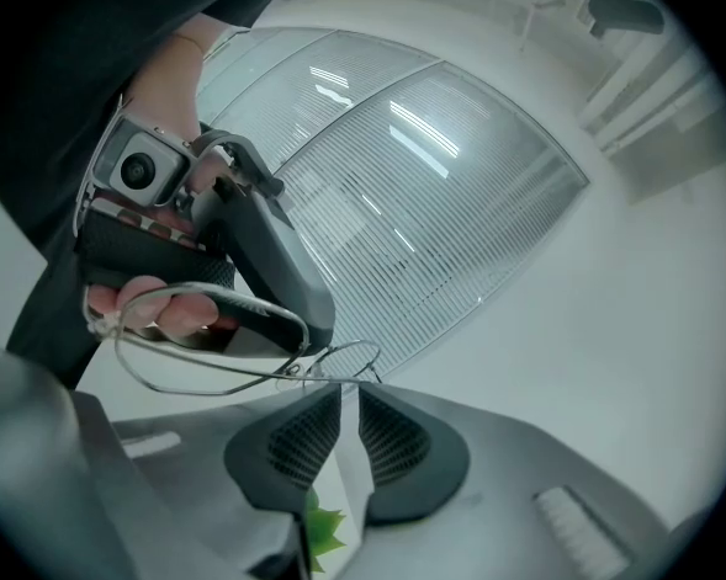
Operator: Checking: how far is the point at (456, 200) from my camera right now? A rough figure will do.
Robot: ~68 cm
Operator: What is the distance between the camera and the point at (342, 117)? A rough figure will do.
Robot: ~70 cm
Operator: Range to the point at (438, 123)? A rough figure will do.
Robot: ~67 cm
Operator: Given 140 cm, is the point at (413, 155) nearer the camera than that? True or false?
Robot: true
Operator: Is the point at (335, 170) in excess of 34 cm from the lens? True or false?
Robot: true
